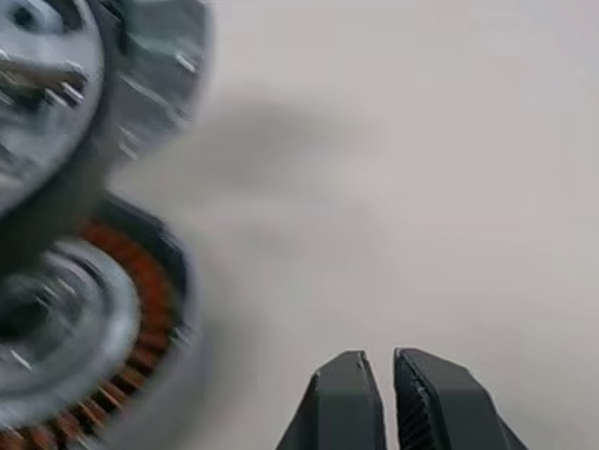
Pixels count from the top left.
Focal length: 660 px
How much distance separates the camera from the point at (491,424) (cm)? 7.2 cm
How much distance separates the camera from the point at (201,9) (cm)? 16.8 cm
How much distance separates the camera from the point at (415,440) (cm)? 7.9 cm
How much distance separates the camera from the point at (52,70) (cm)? 12.2 cm
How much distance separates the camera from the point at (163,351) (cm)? 15.7 cm
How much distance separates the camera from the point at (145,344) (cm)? 15.9 cm
